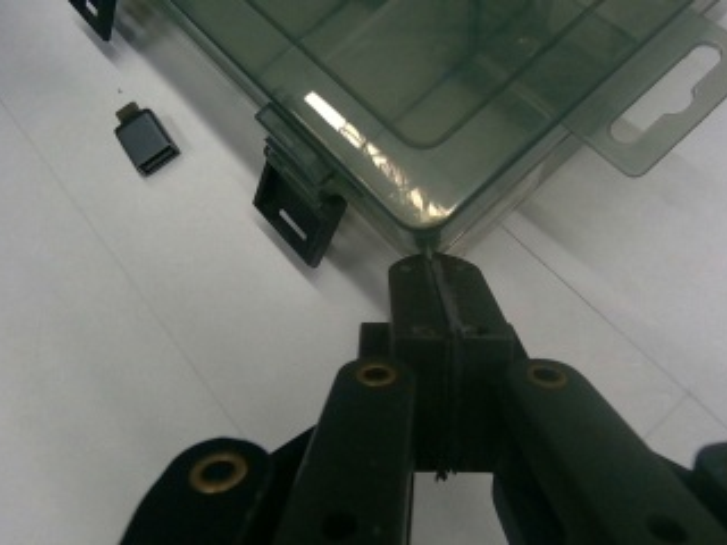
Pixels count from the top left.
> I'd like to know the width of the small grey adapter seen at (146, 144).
15 mm
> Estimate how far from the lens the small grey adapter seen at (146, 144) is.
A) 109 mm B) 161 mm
B) 161 mm
